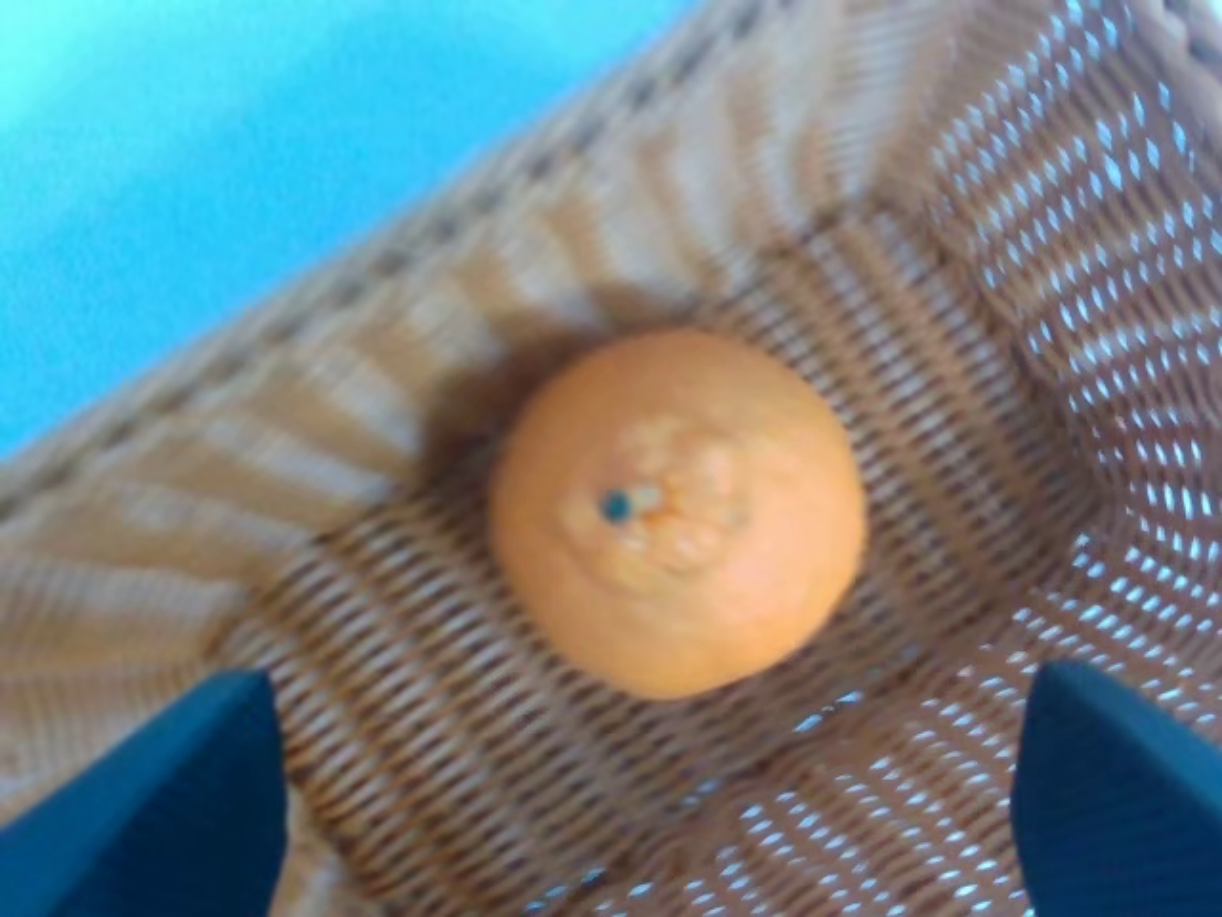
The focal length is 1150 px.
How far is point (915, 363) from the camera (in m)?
0.324
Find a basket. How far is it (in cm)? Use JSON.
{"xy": [948, 205], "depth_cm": 31.1}
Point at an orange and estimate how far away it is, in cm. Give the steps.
Location: (680, 501)
Edge pixels: (585, 358), (772, 662)
Size in the image = √((772 - 585)² + (662 - 358)²) = 357 px
Actual size ≈ 8.3 cm
Distance = focal length × actual size / size in the image = 1150 × 8.3 / 357 = 26.7 cm
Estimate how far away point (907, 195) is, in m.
0.320
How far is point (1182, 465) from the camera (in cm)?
29.3
